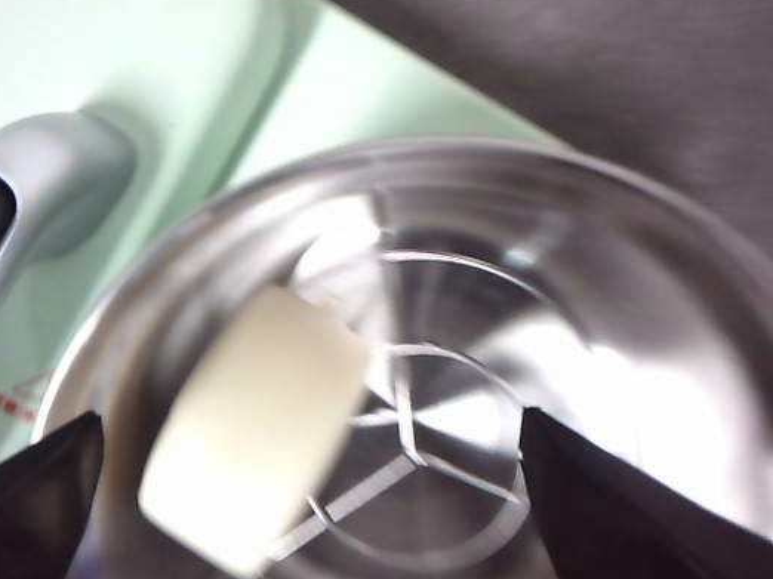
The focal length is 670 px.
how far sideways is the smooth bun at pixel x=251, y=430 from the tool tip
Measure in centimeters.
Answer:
Left 1.3 cm.
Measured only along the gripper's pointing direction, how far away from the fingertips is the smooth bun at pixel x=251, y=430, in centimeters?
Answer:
0.9 cm.
